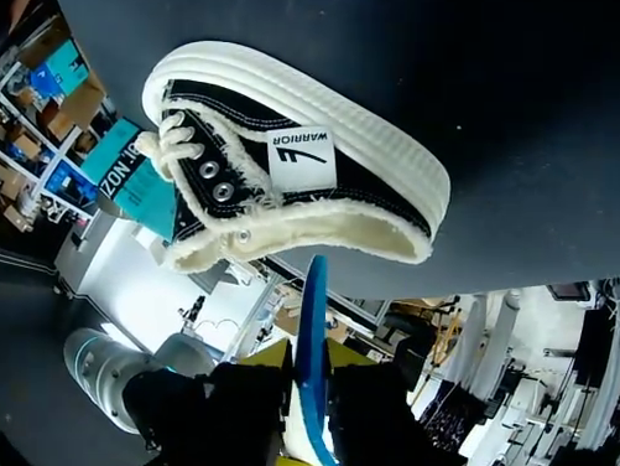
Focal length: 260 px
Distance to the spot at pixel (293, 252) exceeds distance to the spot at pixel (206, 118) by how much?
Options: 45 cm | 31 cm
45 cm
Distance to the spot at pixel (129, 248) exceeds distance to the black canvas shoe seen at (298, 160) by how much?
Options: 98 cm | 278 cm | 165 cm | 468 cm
278 cm
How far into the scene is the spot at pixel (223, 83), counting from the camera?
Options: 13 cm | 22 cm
13 cm
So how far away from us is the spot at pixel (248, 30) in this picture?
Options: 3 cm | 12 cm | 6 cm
12 cm
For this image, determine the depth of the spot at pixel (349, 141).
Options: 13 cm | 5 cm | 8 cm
13 cm
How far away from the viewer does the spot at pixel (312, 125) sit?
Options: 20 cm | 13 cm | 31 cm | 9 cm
13 cm
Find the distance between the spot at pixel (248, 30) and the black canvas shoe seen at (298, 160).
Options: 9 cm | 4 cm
9 cm
